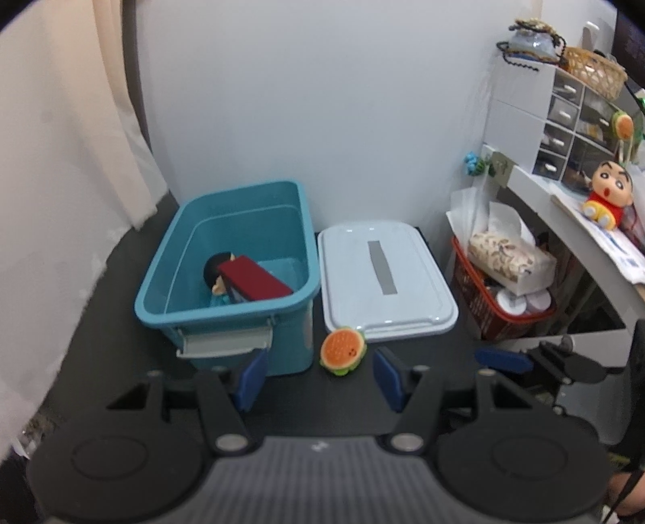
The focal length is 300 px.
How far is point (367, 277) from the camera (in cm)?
47.5
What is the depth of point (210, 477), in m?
0.047
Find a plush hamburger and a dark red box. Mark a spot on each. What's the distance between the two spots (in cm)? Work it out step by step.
Plush hamburger: at (342, 350), depth ≈ 36.5 cm
Dark red box: at (256, 278), depth ≈ 34.7 cm
Offset across the image ≈ 13.7 cm
Depth offset = 36.5 - 34.7 = 1.8 cm
Straight-line distance = sqrt(offset across the image^2 + depth offset^2) = sqrt(13.7^2 + 1.8^2) = 13.8 cm
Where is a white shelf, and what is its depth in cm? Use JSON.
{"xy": [537, 191], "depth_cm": 32.6}
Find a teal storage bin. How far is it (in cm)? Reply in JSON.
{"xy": [225, 314], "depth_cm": 25.7}
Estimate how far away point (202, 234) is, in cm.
47.3
